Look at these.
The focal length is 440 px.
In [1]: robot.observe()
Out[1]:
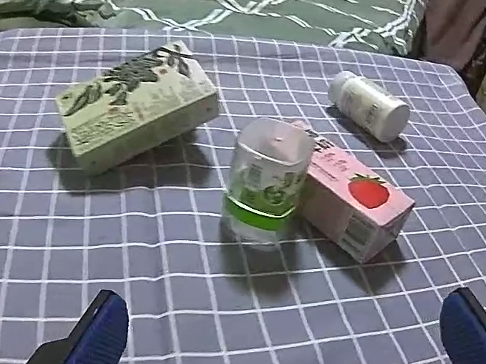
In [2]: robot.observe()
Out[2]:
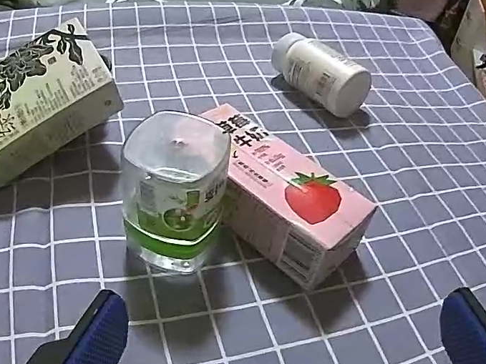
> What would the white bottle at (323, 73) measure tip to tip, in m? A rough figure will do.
0.09 m
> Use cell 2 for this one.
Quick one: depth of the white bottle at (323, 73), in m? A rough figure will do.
0.34 m
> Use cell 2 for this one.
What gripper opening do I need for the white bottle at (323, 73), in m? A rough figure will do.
0.05 m
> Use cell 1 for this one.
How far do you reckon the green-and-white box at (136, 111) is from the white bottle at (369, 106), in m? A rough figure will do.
0.23 m
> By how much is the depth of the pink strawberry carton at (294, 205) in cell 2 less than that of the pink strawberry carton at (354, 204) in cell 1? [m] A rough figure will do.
0.07 m
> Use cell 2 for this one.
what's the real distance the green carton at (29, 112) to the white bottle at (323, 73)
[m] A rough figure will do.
0.22 m
